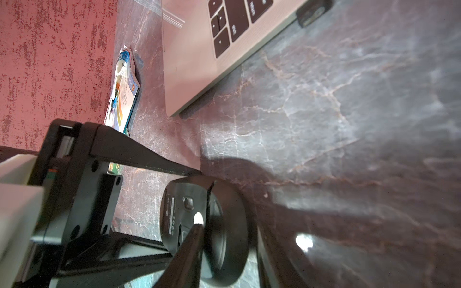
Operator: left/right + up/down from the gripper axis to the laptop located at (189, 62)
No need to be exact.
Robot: Go 40 mm to the left and 81 mm up.
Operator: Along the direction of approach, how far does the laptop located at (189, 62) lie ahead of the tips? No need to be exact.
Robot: 114 mm.
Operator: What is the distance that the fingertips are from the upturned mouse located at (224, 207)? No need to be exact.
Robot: Around 17 mm, I'd say.
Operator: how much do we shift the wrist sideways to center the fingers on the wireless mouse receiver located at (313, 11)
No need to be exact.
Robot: It comes to 42 mm to the right.
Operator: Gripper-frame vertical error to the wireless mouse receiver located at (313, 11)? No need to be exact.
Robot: Shift 106 mm up to line up.
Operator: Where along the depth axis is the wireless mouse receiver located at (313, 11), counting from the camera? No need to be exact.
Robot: Depth: 81 mm.
